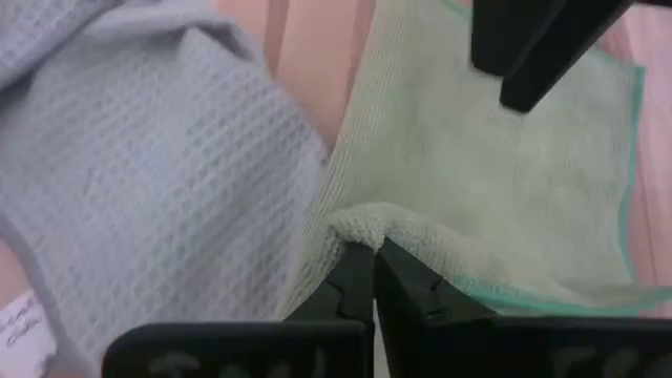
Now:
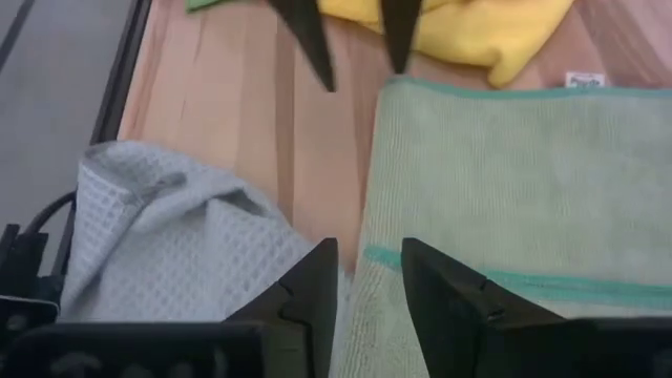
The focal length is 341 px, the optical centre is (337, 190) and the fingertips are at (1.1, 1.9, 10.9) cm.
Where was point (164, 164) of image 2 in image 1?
out of view
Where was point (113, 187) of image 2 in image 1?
out of view
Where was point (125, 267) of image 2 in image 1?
[69, 74]
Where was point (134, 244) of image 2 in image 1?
[85, 52]
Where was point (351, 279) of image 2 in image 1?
[327, 154]
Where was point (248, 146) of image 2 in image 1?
out of view
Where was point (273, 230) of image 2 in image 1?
[259, 77]
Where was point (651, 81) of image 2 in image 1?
[613, 50]
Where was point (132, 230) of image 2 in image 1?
[85, 33]
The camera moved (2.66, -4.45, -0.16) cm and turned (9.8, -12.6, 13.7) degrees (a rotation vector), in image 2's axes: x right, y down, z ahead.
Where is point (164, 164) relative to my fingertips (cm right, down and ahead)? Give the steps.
In image 1: out of view, so can't triangulate
Depth ≈ 22.9 cm
Right of the camera = (x - centre x) × depth / focal length = (164 - 337) × 22.9 / 341 = -11.6 cm
Down from the camera = (y - centre y) × depth / focal length = (164 - 190) × 22.9 / 341 = -1.7 cm
Offset = (right, down, depth) - fingertips = (-11.6, -1.7, 22.9) - (1.1, 1.9, 10.9) = (-12.7, -3.6, 12.0) cm
Is that point where the fingertips would close? no
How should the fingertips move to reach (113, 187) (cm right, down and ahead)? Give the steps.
In image 1: out of view, so can't triangulate
Depth ≈ 20.6 cm
Right of the camera ≈ -13.7 cm
Down from the camera ≈ -0.2 cm
Offset = (right, down, depth) - fingertips = (-13.7, -0.2, 20.6) - (1.1, 1.9, 10.9) = (-14.8, -2.1, 9.7) cm
Is that point where the fingertips would close? no
